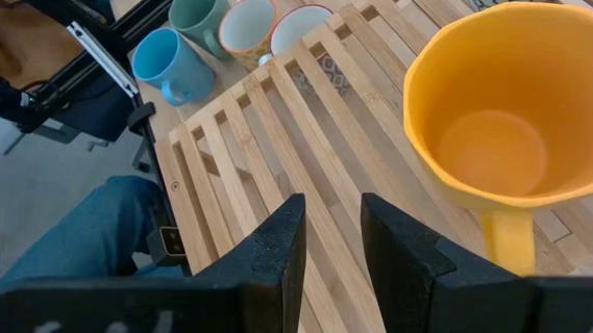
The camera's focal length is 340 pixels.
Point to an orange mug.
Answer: (x=505, y=124)
